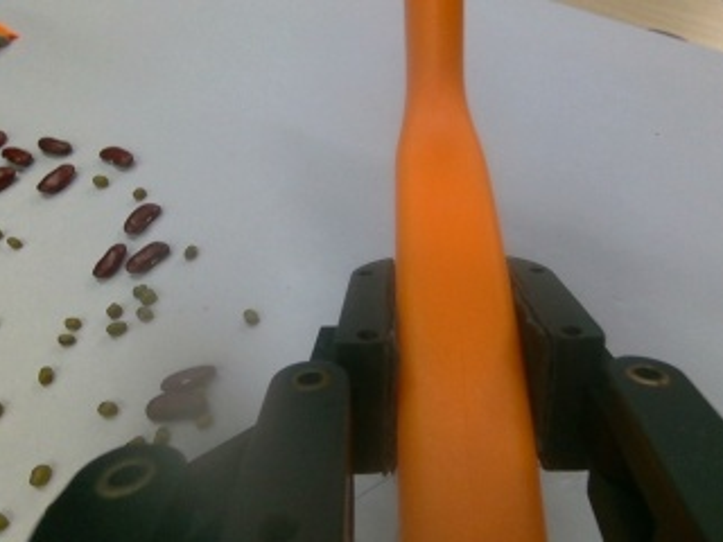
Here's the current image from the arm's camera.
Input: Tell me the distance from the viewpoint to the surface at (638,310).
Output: Looks like 16.1 cm.
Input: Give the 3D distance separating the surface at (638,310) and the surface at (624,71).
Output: It comes to 14.2 cm.
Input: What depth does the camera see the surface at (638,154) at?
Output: Approximately 20.3 cm.
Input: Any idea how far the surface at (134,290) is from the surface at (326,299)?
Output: Around 6.7 cm, point to point.
